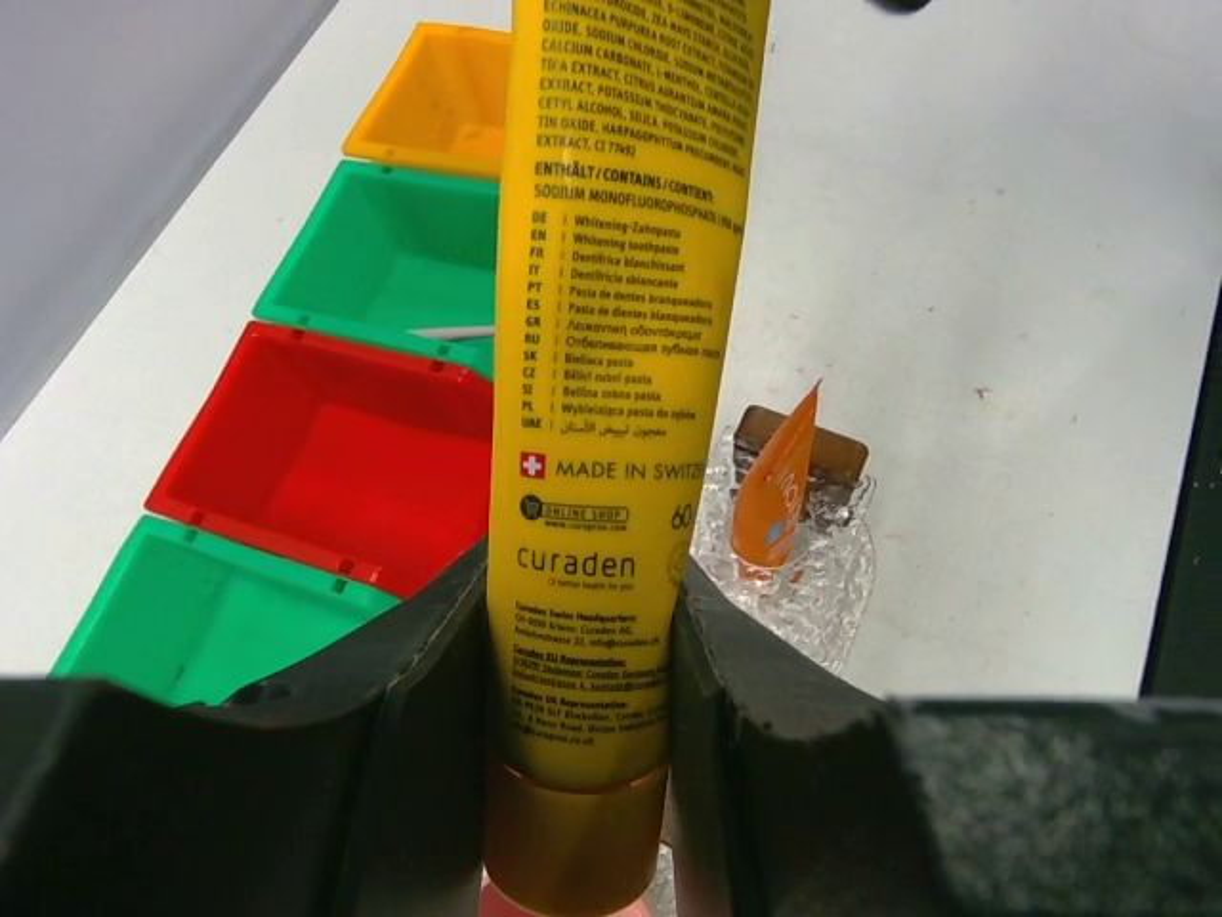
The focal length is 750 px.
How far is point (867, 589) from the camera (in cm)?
39.4
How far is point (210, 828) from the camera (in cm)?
3.0
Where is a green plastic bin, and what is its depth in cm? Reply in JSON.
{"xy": [392, 256], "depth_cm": 51.9}
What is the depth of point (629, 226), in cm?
9.3
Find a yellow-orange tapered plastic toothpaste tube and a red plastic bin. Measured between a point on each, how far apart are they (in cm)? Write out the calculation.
Yellow-orange tapered plastic toothpaste tube: pixel (631, 115), depth ≈ 9.1 cm
Red plastic bin: pixel (333, 453), depth ≈ 47.1 cm
Difference across the image ≈ 17.8 cm
Depth difference = 47.1 − 9.1 = 38.0 cm
Distance = √(difference across the image² + depth difference²) = √(17.8² + 38.0²) = 42.0 cm
